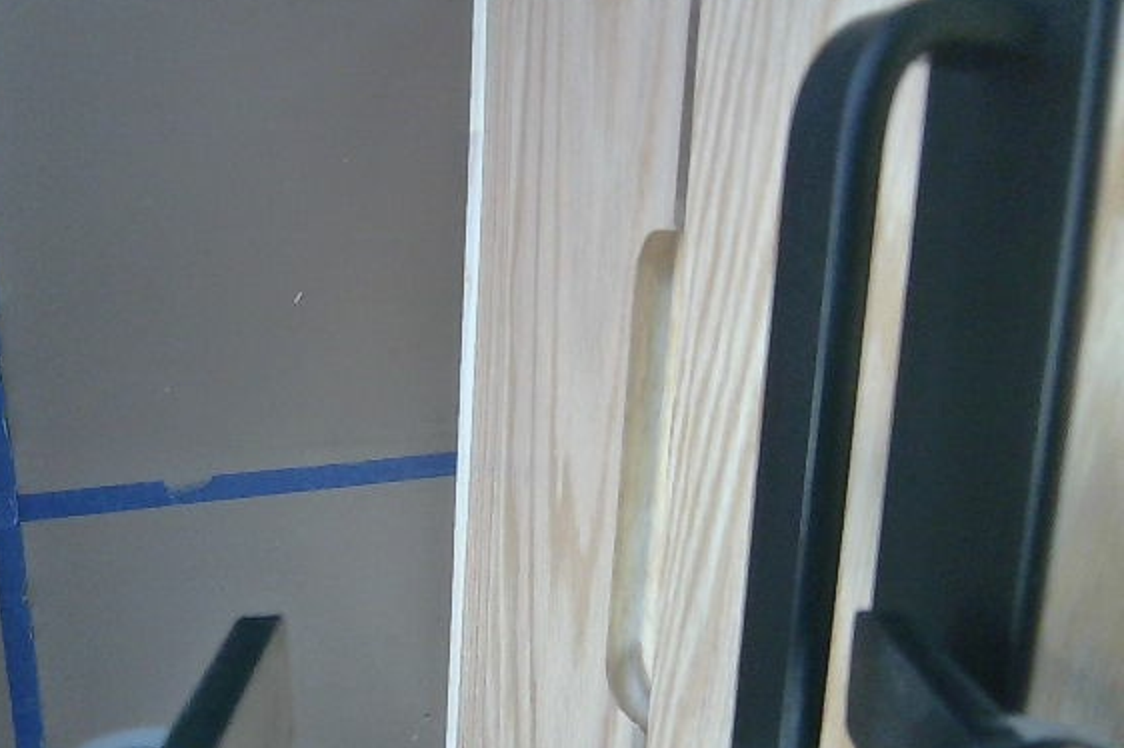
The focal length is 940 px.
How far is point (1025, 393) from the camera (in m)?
0.123
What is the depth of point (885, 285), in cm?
14.8
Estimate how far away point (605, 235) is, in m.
0.247
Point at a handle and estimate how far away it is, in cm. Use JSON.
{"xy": [647, 439], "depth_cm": 23.4}
